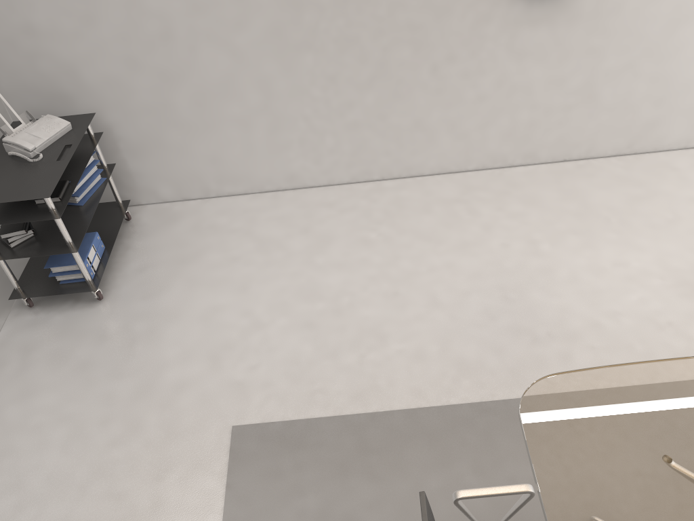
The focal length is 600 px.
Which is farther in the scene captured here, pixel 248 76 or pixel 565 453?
pixel 248 76

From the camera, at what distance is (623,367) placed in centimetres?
231

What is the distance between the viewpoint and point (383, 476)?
2828 millimetres

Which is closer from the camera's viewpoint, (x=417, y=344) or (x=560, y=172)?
(x=417, y=344)

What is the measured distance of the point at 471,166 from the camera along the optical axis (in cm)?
464

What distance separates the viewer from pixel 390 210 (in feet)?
14.3

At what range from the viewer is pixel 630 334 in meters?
3.34

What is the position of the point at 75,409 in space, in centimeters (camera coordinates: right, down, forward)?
(-148, 81, 328)

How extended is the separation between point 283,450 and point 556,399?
139cm

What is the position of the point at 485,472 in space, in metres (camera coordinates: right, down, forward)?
(0.65, 0.99, 2.80)

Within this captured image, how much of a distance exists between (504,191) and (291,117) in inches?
64.6

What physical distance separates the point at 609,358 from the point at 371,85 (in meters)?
2.32

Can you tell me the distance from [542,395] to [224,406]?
67.3 inches

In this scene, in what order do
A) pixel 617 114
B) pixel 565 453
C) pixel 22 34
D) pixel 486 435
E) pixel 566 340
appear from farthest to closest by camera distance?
pixel 617 114
pixel 22 34
pixel 566 340
pixel 486 435
pixel 565 453

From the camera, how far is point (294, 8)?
3.78 metres

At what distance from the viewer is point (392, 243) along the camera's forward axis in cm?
410

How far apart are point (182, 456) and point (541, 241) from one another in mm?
2570

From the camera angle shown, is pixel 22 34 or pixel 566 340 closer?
pixel 566 340

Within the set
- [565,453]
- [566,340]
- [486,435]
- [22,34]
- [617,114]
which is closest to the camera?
[565,453]

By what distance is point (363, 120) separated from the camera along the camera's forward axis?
432 centimetres

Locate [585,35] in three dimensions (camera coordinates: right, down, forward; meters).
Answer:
(1.59, -1.50, 4.00)

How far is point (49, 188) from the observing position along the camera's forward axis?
133 inches

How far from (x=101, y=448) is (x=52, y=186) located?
57.7 inches
